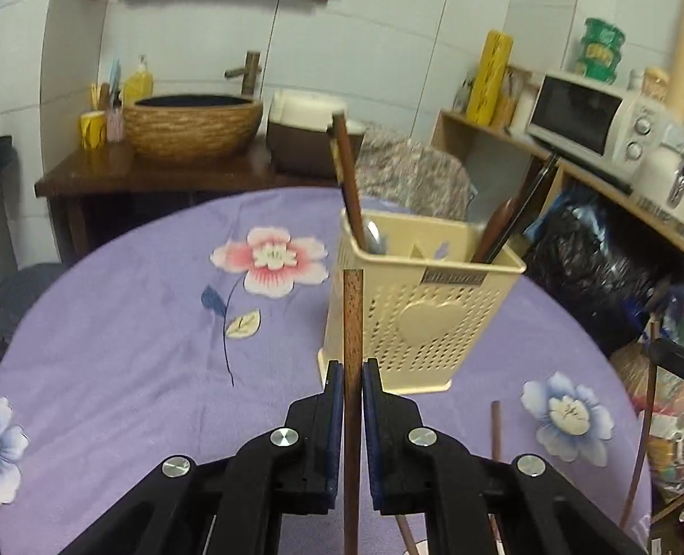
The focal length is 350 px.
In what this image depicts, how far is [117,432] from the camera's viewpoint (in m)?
0.220

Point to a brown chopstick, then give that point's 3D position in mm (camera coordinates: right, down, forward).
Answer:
(353, 332), at (4, 18, 112)

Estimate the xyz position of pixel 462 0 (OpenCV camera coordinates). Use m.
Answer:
(0.451, -1.063, 0.968)

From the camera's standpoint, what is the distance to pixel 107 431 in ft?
0.714

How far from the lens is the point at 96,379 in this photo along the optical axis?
252mm

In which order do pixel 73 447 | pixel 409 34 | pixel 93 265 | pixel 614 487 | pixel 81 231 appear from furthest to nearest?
pixel 409 34, pixel 81 231, pixel 93 265, pixel 614 487, pixel 73 447

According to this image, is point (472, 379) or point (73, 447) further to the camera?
point (472, 379)

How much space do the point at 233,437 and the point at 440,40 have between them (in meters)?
1.379

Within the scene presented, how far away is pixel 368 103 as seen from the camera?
3.806ft

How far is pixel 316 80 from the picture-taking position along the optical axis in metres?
1.063

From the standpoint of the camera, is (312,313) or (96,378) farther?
(312,313)

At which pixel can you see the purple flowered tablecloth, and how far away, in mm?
(124,355), 284 mm

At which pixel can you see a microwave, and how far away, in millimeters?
[581, 121], 742 millimeters

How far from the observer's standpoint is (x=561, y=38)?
0.810m

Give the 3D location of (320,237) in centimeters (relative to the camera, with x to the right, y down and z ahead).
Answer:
(-3.2, -6.2, 53.6)

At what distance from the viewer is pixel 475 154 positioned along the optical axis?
1329 mm

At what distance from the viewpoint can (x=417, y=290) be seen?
0.240 metres

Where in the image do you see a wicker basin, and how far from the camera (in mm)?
[193,127], 670 mm

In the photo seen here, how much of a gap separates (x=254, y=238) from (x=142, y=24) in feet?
3.116

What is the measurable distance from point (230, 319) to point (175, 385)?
101mm

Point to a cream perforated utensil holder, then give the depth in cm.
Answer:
(424, 309), 25.2 cm

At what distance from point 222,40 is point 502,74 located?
0.949 m
